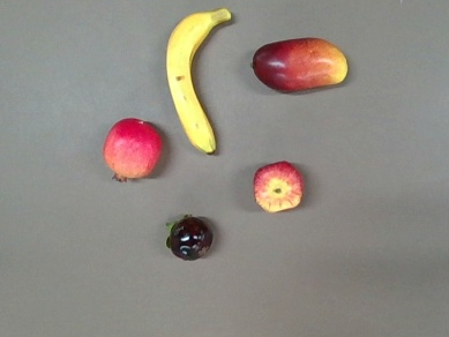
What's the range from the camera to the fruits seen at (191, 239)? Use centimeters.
Approximately 60.9 cm

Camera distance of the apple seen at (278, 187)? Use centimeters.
Approximately 57.5 cm

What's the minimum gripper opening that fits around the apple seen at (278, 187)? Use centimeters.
Approximately 6.4 cm

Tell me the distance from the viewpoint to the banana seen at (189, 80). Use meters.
Approximately 0.592 m

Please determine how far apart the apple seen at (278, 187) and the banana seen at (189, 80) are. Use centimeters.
Approximately 18.6 cm

